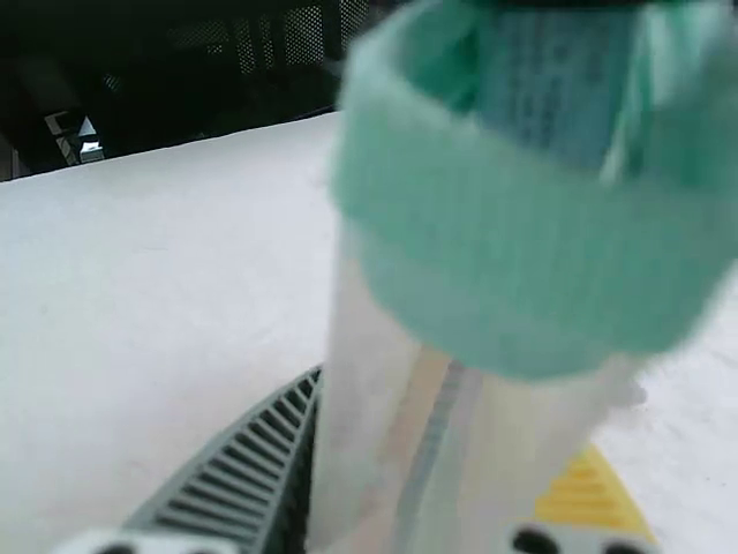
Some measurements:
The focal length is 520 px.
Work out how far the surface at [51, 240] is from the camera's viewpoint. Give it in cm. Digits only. 35.4
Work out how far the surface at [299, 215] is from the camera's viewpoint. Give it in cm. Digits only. 36.8
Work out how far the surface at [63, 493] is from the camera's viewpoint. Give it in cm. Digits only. 23.2
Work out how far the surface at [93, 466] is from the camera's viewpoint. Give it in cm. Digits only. 24.1
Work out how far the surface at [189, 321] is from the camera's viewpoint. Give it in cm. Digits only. 30.1
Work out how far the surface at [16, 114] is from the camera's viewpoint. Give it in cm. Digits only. 119.0
